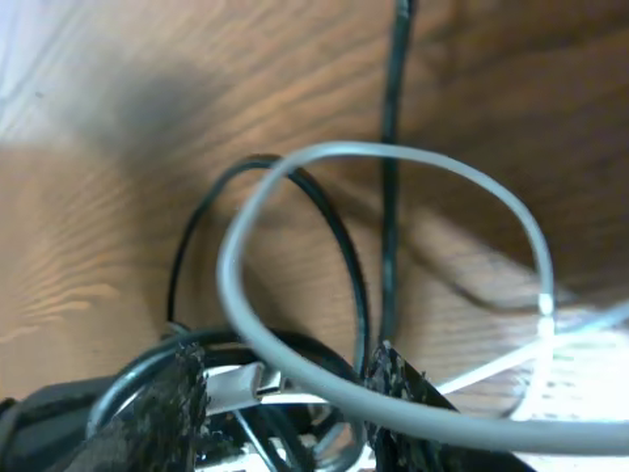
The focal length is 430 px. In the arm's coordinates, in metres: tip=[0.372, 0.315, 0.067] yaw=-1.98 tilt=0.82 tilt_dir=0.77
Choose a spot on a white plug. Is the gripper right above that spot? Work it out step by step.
White plug: pixel (256, 384)
Spot straight below the gripper: (426, 315)
Gap right in the image ~ -0.033 m
Gap up in the image ~ -0.020 m
Image right, in the arm's axes = (cos(yaw), sin(yaw)) = (cos(-1.98), sin(-1.98)) = (-0.398, -0.917)
Image up, in the arm's axes = (-sin(yaw), cos(yaw)) = (0.917, -0.398)
Move = gap right * image right + gap up * image up = -0.033 * (-0.398, -0.917) + (-0.020) * (0.917, -0.398) = (-0.005, 0.038) m
Target = tip + move = (0.372, 0.315) + (-0.005, 0.038) = (0.367, 0.353) m
Length of the move = sqrt((-0.005)**2 + 0.038**2) = 0.038 m
Lined up (within 0.02 m)? 0.038 >= 0.02, so no
